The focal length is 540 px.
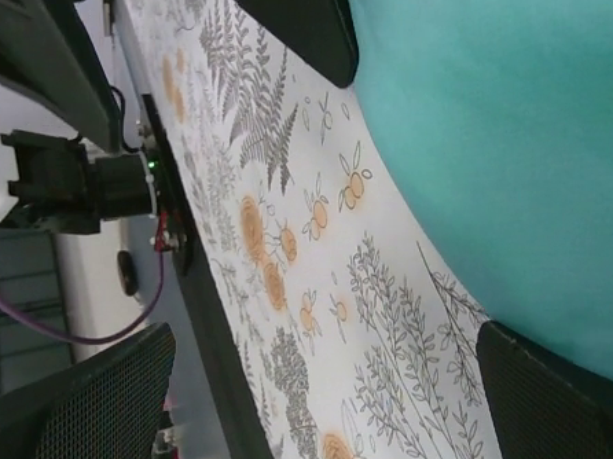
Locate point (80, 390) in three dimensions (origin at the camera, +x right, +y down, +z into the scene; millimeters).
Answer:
(-40, 28, 95)

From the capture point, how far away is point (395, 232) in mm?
184

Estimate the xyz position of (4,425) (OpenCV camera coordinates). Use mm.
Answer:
(-43, 28, 77)

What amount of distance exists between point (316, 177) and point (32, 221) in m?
0.348

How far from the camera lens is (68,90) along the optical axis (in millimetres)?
137

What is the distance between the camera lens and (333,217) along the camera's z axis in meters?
0.226

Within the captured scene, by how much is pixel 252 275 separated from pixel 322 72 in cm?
17.2

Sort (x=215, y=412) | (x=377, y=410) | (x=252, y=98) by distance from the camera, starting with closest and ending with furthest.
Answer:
(x=377, y=410)
(x=252, y=98)
(x=215, y=412)

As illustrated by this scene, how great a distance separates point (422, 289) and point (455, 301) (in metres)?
0.016

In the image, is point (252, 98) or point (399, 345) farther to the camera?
point (252, 98)

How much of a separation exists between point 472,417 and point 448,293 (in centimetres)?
3.8

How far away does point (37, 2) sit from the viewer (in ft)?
0.415

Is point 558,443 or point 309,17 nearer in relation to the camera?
point 558,443

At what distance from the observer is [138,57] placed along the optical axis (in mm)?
597

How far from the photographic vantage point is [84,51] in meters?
0.130

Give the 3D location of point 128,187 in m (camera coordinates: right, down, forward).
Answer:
(-0.168, -0.039, 0.523)

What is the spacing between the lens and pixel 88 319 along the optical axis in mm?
2316

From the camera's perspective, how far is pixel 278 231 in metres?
0.286

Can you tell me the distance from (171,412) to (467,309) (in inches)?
30.99

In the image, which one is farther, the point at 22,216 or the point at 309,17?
the point at 22,216

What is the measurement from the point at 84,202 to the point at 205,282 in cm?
13.9

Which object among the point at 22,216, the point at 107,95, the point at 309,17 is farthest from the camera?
the point at 22,216

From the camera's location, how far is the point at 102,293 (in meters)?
2.371
